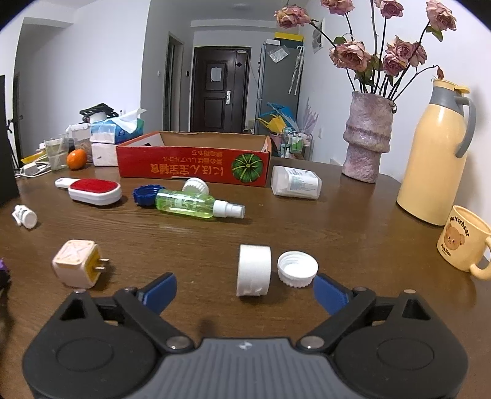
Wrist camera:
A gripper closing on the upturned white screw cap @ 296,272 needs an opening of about 4.1cm.
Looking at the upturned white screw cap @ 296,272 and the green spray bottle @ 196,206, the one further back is the green spray bottle.
